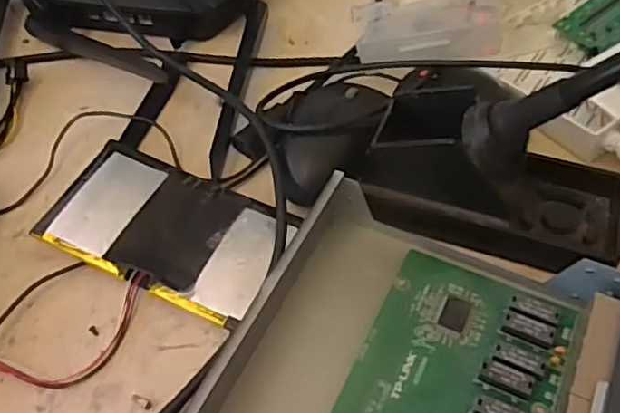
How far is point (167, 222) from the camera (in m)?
0.377
